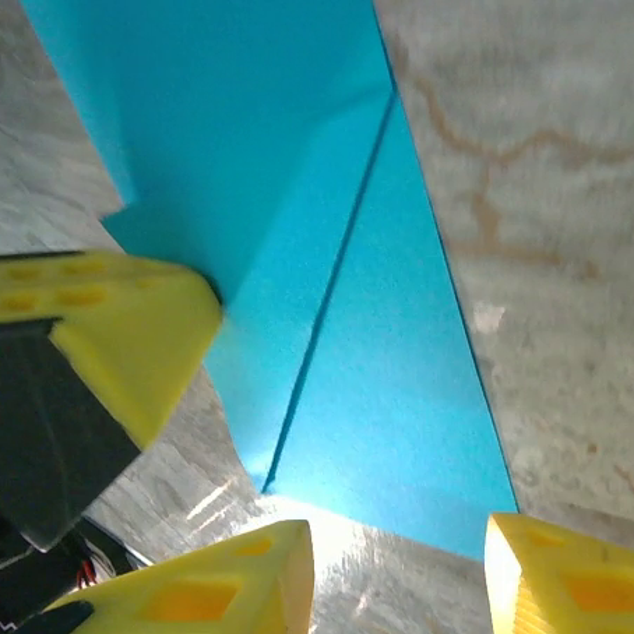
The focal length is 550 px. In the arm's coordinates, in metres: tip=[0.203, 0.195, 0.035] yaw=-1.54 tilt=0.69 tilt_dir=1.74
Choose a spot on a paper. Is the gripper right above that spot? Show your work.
Paper: pixel (351, 348)
Going straight down, the gripper lands at: (473, 465)
Error right in the image ~ -0.030 m
Error up in the image ~ 0.017 m
Image right, in the arm's axes = (cos(yaw), sin(yaw)) = (cos(-1.54), sin(-1.54)) = (0.031, -1.000)
Image up, in the arm's axes = (-sin(yaw), cos(yaw)) = (1.000, 0.031)
Move = error right * image right + error up * image up = -0.030 * (0.031, -1.000) + 0.017 * (1.000, 0.031) = (0.016, 0.031) m
Target = tip + move = (0.203, 0.195) + (0.016, 0.031) = (0.219, 0.226) m
Length of the move = sqrt(0.016**2 + 0.031**2) = 0.035 m
Lined up (within 0.02 m)? 0.035 >= 0.02, so no
